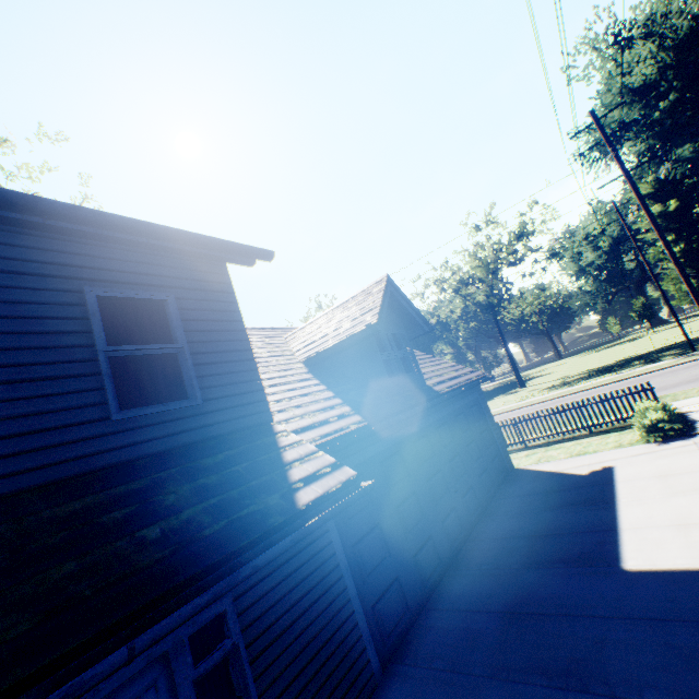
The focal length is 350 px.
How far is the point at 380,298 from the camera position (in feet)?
29.2

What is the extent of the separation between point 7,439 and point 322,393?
17.1 ft

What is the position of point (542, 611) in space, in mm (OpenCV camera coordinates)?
(2913, 3953, 5281)

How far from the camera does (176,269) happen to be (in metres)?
5.07

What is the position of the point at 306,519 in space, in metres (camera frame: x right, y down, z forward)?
(-0.45, 1.79, 3.68)

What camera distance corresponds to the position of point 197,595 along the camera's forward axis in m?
2.66

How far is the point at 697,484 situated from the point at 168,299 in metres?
10.6

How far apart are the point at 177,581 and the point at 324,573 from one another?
9.88 ft

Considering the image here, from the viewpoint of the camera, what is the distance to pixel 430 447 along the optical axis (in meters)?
8.79

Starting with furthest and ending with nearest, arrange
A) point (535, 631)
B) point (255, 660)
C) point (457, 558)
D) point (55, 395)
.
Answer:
point (457, 558) > point (535, 631) > point (255, 660) > point (55, 395)

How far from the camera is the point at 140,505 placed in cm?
320

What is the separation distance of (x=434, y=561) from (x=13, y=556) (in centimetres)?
681

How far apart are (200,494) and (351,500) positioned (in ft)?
5.24

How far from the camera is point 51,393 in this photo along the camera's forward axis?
3.45m

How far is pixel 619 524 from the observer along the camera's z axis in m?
6.80

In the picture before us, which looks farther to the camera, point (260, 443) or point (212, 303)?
point (212, 303)

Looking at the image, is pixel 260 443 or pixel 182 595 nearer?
pixel 182 595

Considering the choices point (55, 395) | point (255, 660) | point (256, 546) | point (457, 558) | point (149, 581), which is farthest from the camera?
point (457, 558)

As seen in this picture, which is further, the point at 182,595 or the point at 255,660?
the point at 255,660

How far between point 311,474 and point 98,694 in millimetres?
2497

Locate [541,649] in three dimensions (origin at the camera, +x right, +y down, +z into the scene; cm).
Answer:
(253, 396, 462)

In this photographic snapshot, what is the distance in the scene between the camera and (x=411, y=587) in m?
6.33

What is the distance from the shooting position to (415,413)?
26.0 ft
